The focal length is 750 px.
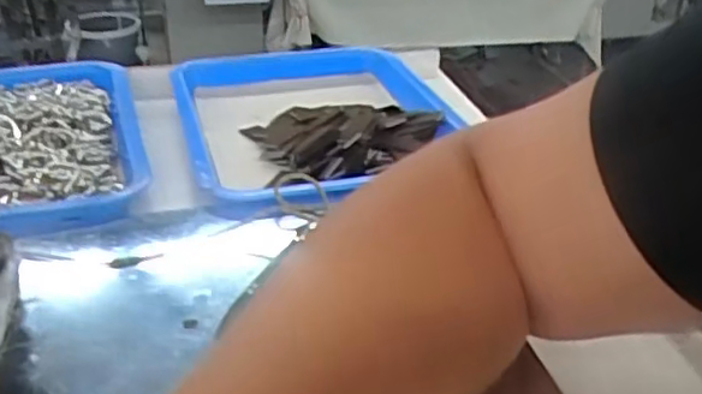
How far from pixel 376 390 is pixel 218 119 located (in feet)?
1.50

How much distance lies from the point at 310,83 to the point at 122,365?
1.384 ft

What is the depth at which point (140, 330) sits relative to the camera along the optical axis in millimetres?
402

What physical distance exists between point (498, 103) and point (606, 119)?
0.69 meters

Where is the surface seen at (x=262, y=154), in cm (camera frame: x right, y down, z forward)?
(-7.2, -3.5, 60.8)

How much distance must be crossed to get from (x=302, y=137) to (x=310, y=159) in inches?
1.75

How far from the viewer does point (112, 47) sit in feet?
8.43

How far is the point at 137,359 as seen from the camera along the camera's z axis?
38.1 cm

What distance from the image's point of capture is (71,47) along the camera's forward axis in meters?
2.51

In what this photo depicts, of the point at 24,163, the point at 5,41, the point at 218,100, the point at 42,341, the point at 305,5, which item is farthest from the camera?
the point at 5,41

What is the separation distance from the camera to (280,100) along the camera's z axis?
0.71 m

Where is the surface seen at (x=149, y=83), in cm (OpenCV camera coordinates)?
(-18.9, -10.6, 69.9)

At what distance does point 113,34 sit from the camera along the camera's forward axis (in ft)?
8.23

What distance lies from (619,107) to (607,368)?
17.5 centimetres

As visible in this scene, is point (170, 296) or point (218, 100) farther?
point (218, 100)

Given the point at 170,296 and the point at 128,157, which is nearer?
the point at 170,296

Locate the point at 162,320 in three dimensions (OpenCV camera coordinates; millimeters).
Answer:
(-103, 67, 408)

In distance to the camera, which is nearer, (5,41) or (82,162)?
(82,162)

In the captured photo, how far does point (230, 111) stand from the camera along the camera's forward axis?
27.16 inches

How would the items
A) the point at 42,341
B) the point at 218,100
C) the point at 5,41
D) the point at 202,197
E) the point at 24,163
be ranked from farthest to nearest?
1. the point at 5,41
2. the point at 218,100
3. the point at 24,163
4. the point at 202,197
5. the point at 42,341

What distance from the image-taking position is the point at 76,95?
2.195 feet

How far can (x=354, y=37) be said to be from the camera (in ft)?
7.87

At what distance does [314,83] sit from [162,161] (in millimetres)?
209
